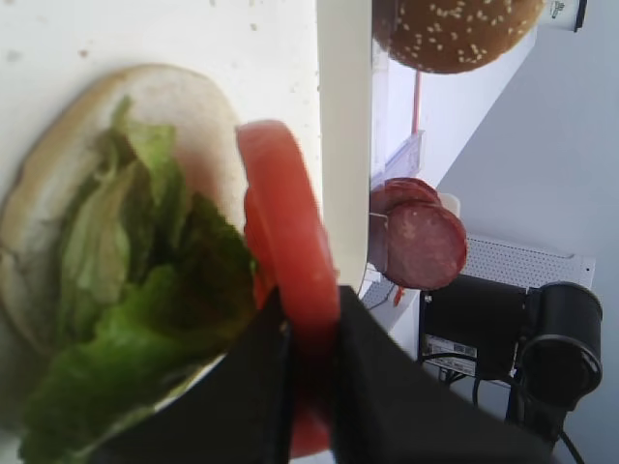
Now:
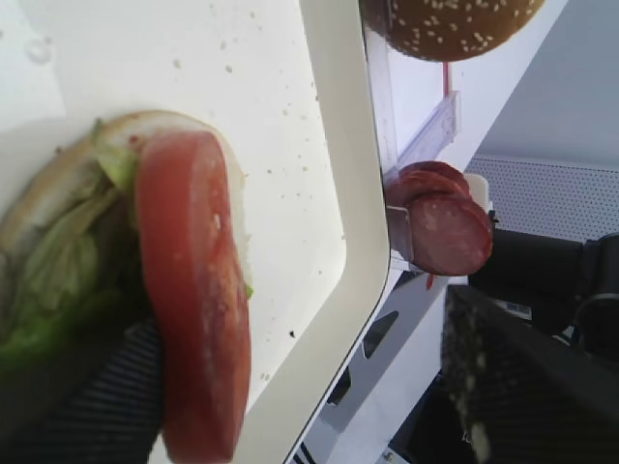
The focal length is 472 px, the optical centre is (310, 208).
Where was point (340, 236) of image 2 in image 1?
hidden
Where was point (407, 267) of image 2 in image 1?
[378, 278]
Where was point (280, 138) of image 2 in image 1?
[284, 115]
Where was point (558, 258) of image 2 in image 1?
[506, 299]
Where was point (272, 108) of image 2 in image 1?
[282, 82]
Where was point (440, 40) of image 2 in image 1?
[440, 47]
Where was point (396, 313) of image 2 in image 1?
hidden
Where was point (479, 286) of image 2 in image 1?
[430, 324]
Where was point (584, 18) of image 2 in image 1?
[513, 111]
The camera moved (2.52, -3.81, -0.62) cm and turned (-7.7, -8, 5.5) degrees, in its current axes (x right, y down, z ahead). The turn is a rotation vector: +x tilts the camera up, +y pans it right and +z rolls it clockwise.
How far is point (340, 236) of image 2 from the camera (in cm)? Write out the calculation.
Same point in image 1: hidden, so can't triangulate
Depth by eye ≈ 27.0 cm
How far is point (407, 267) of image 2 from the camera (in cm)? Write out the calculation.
Same point in image 1: (378, 278)
Lens distortion: small
Corrected for the turn = (378, 278) rotated by (7.7, 8, -5.5) degrees = (450, 205)
Shift in y = 205 - 267 = -62 px
Pixels from centre = 205 - 208 = -3 px
Depth = (focal length * move down - pixels from centre * move ahead) / shift = (472 * (-3.81) - (-3) * (-0.62)) / (-62) = (-1798.32 - 1.86) / (-62) = -1800.18 / (-62) = 29.0 cm
